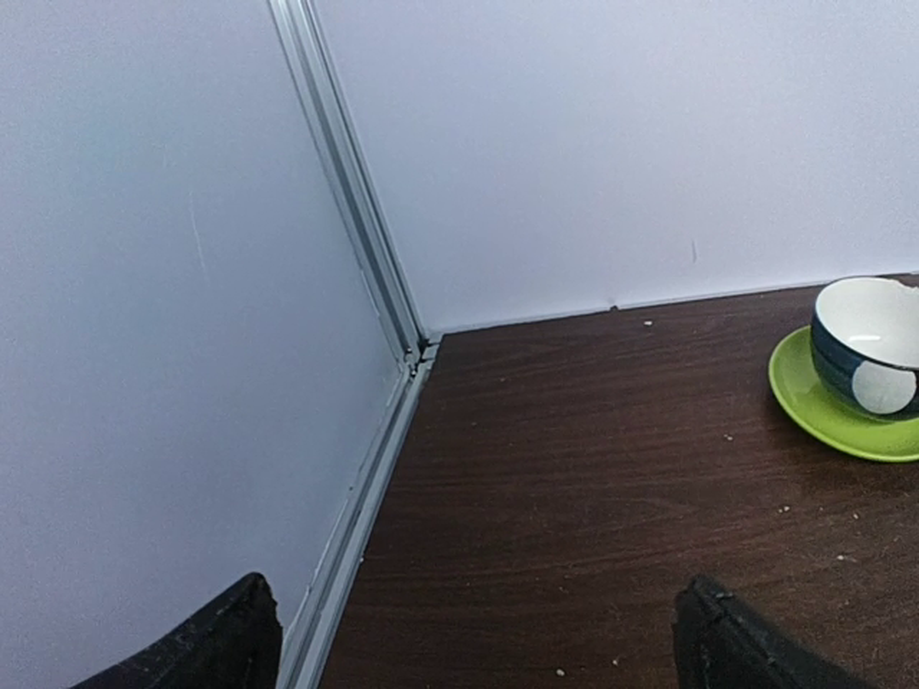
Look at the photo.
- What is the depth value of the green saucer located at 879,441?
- 22.7 cm
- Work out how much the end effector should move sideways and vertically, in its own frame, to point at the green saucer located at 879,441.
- right by 25.6 cm, then down by 5.4 cm
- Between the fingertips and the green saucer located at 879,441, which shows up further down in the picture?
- the fingertips
